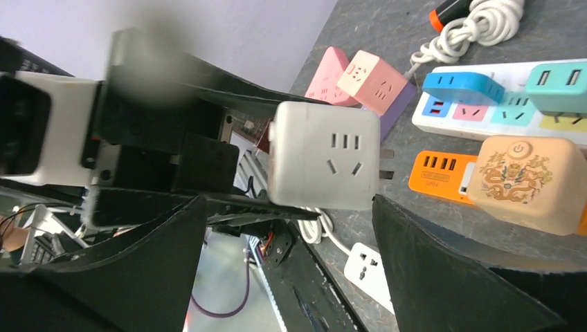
(1) Which way, right or left in the camera's view, would the tan plug move if kicked on the side turned toward the purple socket block at pixel x=387, y=119?
A) left B) right
Solution: B
(2) Suppose the camera were aimed squarely at the white socket block at pixel x=322, y=135. Which way, right or left, should it pan to center the tan plug?
A) left B) right
Solution: B
(3) Suppose the pink cube at pixel x=374, y=83 were placed in the tan plug's spot. Would it appear larger in the camera image than it does now?
A) no B) yes
Solution: B
(4) Want the orange socket block at pixel x=441, y=169 closer to the image centre? Push it from which side, right or left?
A) right B) left
Solution: A
(5) Scrolling through this picture from its upper end, which of the tan plug or the purple socket block at pixel x=387, y=119 do you come across first?
A) the tan plug B) the purple socket block
Solution: B
(6) If the photo were read like a map with north at the top, which of the tan plug or the purple socket block at pixel x=387, y=119 would be further north?
A) the purple socket block B) the tan plug
Solution: A
